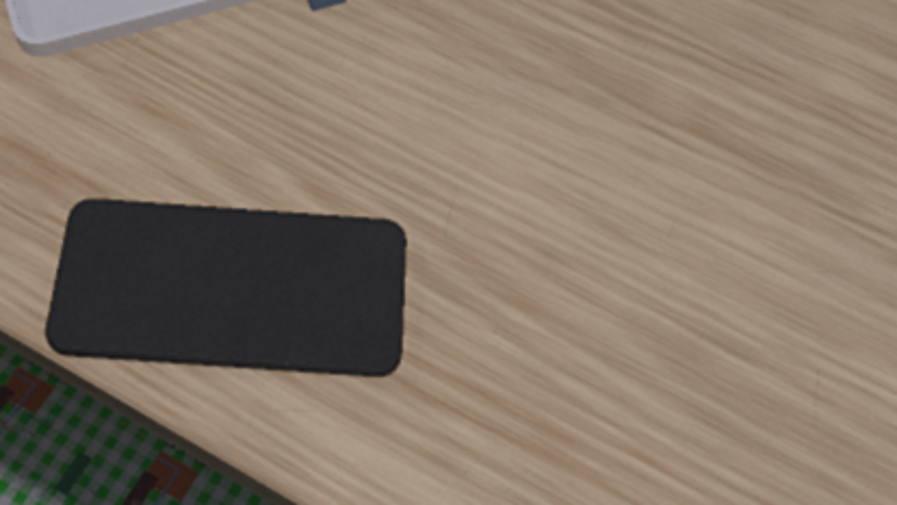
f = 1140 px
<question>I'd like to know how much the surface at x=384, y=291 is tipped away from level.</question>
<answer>About 0 degrees.</answer>
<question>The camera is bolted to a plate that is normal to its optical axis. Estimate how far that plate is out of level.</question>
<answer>About 26 degrees.</answer>
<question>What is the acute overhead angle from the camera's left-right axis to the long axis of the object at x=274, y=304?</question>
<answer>About 1 degree.</answer>
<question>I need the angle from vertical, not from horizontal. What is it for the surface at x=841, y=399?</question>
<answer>About 90 degrees.</answer>
